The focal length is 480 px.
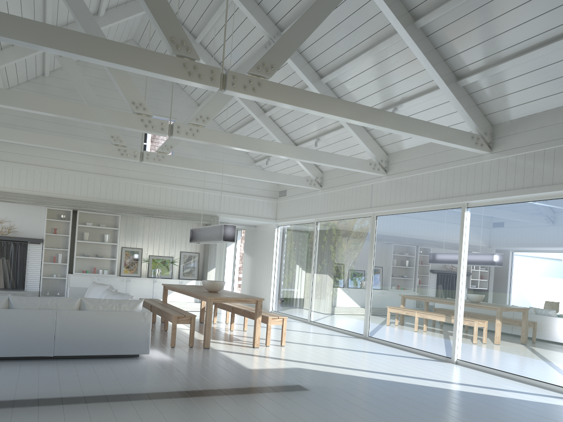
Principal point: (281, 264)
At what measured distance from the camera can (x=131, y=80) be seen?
271 inches

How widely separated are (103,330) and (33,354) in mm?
774

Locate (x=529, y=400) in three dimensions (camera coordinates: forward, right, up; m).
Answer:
(5.27, 2.70, -1.49)

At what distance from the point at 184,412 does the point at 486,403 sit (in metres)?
3.12

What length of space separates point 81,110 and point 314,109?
130 inches

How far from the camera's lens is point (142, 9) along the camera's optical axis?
916cm

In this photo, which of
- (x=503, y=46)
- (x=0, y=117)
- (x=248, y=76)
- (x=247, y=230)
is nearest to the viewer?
(x=248, y=76)

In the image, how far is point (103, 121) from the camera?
22.1 ft

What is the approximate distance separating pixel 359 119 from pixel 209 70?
74.9 inches

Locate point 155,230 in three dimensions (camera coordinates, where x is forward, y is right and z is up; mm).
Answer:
(11997, -3110, 834)

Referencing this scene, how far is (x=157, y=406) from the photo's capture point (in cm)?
414

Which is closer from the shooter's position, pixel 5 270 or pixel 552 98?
pixel 552 98

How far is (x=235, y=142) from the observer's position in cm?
761

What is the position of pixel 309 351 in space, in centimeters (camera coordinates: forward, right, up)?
(738, 43, -134)

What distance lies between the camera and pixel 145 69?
472 centimetres

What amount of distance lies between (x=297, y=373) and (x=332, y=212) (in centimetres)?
538

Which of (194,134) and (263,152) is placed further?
(263,152)

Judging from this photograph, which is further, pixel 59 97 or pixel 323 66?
pixel 59 97

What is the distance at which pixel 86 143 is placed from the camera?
8794mm

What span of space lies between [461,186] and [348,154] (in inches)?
118

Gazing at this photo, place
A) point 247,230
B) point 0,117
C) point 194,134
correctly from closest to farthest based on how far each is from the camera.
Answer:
point 194,134 → point 0,117 → point 247,230

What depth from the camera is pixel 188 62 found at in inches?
193

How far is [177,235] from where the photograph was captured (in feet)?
40.2
